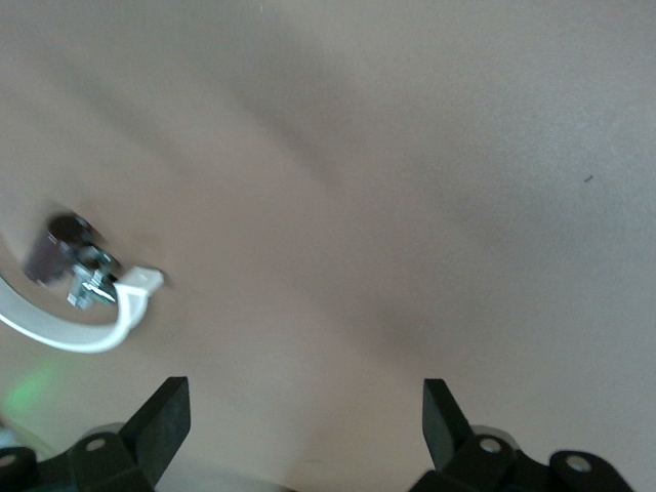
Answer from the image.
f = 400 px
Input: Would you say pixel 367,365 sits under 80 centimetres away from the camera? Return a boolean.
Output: True
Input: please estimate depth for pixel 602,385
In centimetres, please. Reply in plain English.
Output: Pixel 602,385 has a depth from the camera of 30.8 centimetres.
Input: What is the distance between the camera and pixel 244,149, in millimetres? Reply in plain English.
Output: The z-distance from the camera to pixel 244,149 is 251 millimetres.
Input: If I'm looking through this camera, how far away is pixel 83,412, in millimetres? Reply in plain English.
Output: From where the picture was taken, pixel 83,412 is about 460 millimetres away.
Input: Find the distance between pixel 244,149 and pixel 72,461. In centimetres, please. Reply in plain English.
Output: The direct distance between pixel 244,149 and pixel 72,461 works out to 19.3 centimetres.
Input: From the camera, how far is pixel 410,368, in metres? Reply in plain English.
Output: In camera coordinates, pixel 410,368 has a depth of 0.333 metres.
